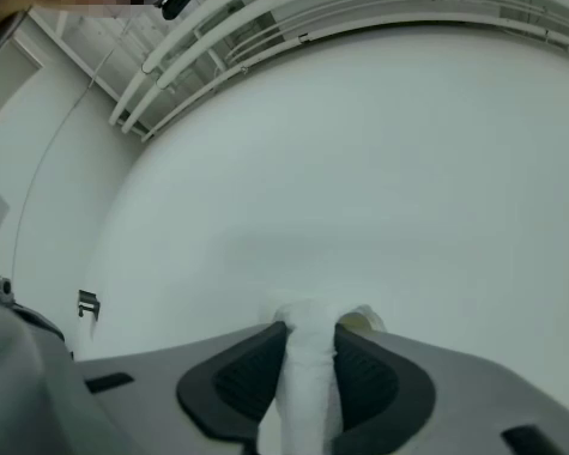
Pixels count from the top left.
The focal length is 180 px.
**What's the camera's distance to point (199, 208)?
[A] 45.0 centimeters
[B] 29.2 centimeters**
A

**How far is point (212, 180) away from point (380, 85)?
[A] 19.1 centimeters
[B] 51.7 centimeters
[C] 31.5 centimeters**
B

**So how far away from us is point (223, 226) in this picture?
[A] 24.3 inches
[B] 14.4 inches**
B

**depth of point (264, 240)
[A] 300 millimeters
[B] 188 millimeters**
A

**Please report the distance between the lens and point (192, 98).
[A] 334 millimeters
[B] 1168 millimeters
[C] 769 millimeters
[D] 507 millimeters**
B

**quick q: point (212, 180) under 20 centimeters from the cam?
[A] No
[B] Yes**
A

